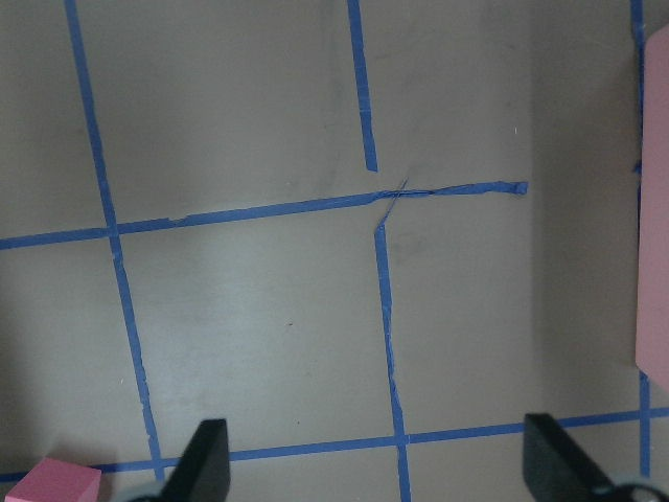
Depth reading at the spot at pixel (493, 78), in centimetres? Reply in plain English.
The camera is separated from the spot at pixel (493, 78) by 41.5 cm.
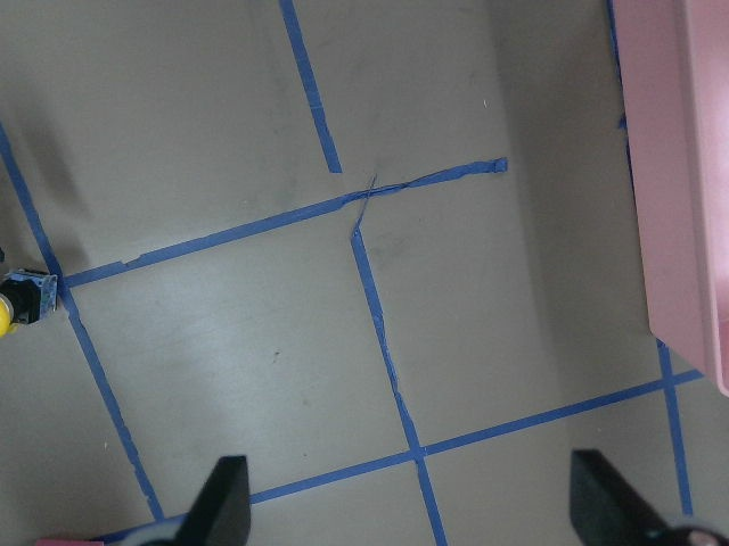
Depth reading at the spot at pixel (2, 330), in centimetres? Reply in plain English.
The camera is separated from the spot at pixel (2, 330) by 36.4 cm.
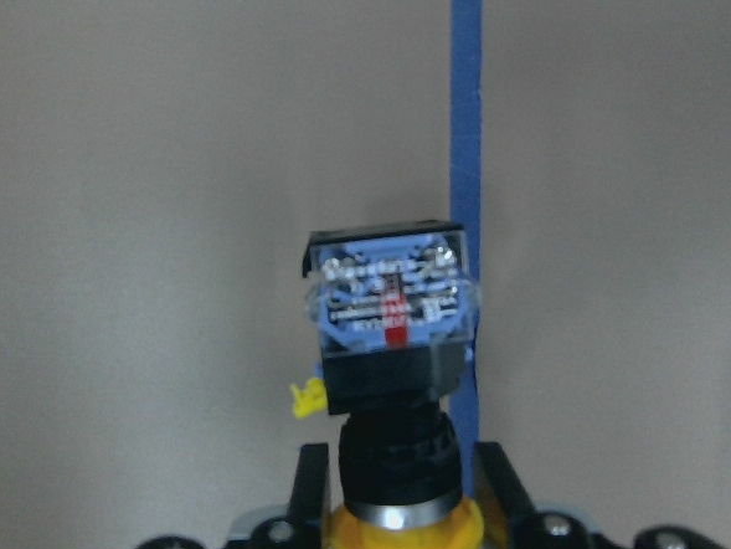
Depth reading at the spot at pixel (78, 157), in centimetres? Reply in plain English.
The camera is separated from the spot at pixel (78, 157) by 18.0 cm.
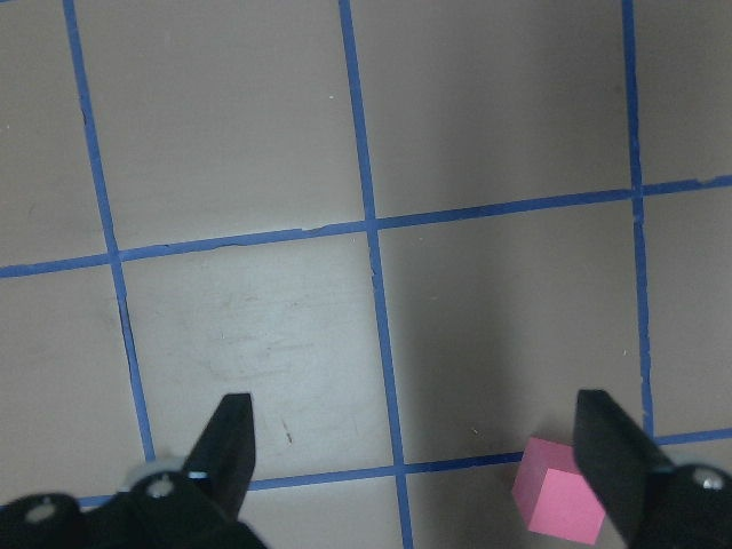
Depth reading at the spot at pixel (411, 104), in centimetres? Reply in plain English.
The camera is separated from the spot at pixel (411, 104) by 47.1 cm.
